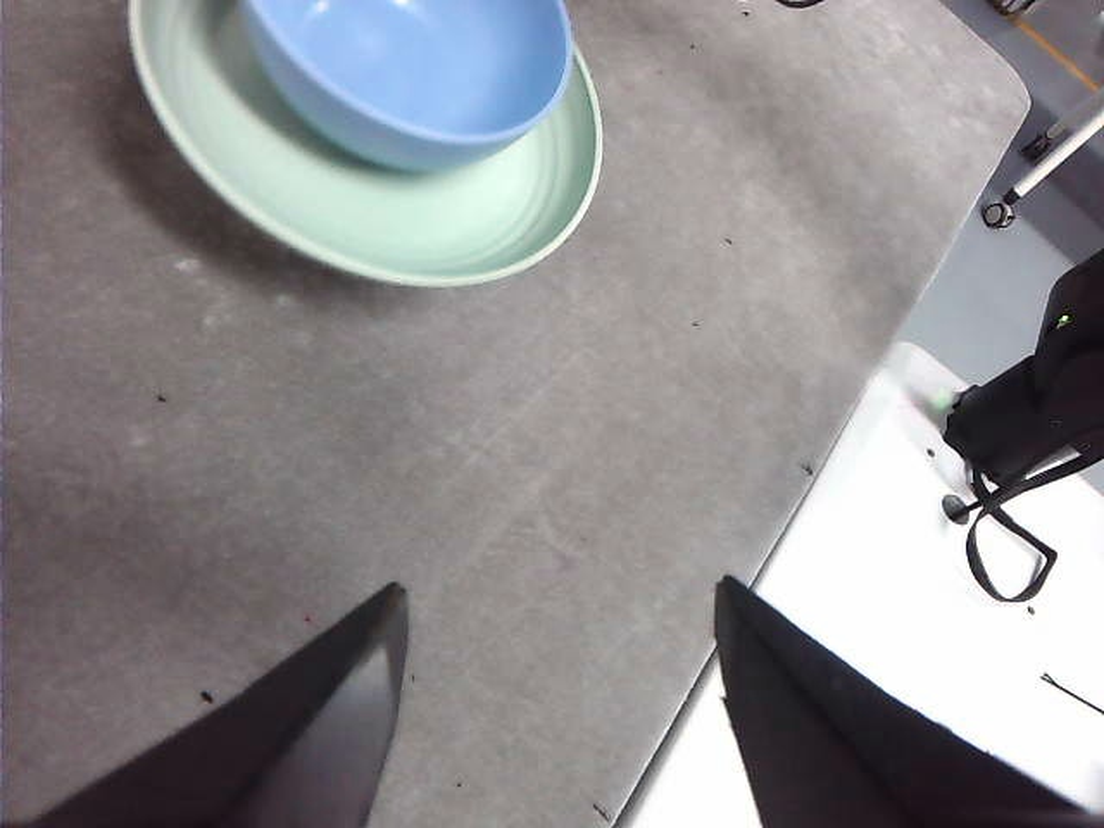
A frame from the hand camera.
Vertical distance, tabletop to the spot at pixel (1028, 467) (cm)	3.9
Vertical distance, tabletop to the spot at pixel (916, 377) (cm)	0.0
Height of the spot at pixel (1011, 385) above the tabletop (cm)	5.1
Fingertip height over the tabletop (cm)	21.0
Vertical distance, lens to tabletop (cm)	32.3
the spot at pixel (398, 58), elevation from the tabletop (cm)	4.4
